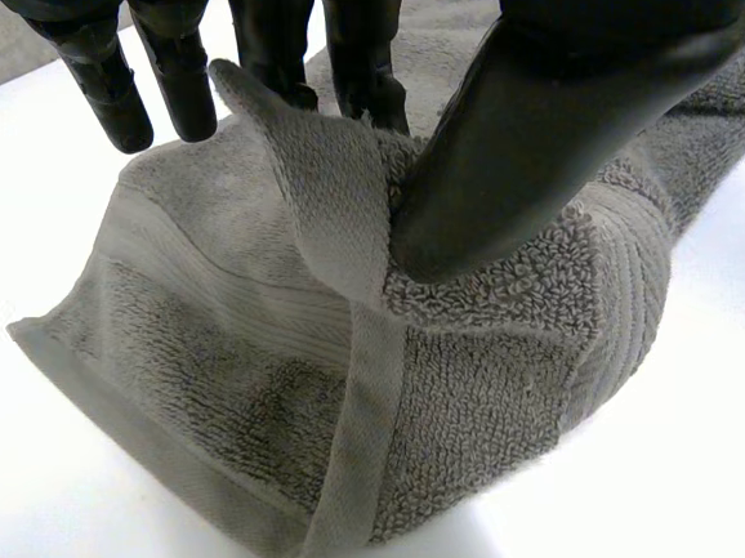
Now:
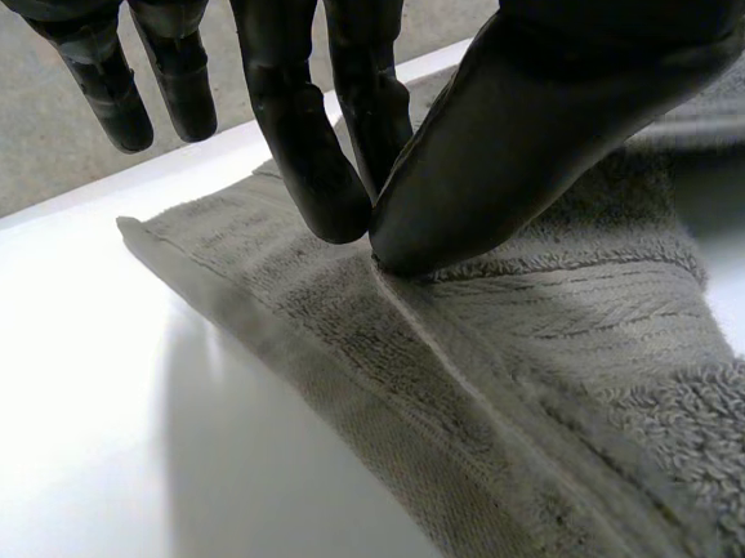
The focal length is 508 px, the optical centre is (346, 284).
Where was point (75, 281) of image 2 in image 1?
out of view
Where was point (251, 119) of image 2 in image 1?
[130, 25]
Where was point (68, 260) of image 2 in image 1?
out of view
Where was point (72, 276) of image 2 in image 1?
out of view
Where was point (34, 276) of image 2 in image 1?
out of view
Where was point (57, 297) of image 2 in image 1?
out of view
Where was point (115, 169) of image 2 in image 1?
out of view
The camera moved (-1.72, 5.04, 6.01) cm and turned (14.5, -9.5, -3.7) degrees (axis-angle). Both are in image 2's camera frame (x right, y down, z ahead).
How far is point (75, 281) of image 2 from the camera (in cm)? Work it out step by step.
Same point in image 1: out of view, so can't triangulate
Depth by eye ≈ 31.0 cm
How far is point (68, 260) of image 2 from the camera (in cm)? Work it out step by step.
Same point in image 1: out of view, so can't triangulate
Depth by eye ≈ 35.0 cm
